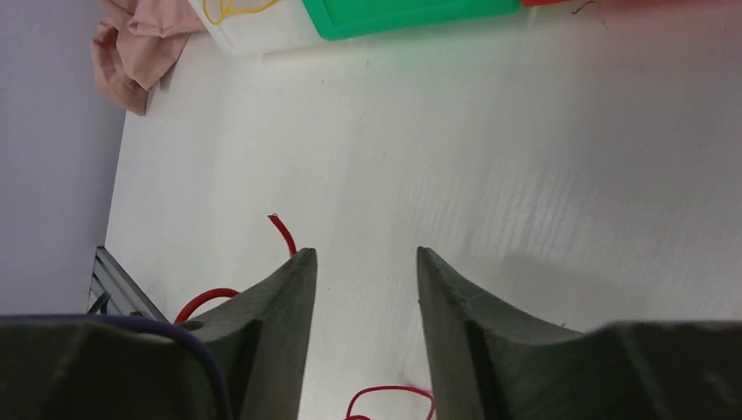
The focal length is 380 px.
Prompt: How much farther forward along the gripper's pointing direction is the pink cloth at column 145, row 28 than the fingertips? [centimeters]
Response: Around 34.0cm.

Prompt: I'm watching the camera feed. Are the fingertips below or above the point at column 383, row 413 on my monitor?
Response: Above.

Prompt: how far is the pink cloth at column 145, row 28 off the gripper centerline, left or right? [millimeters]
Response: Left by 247mm.

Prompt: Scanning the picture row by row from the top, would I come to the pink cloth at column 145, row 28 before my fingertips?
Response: Yes.

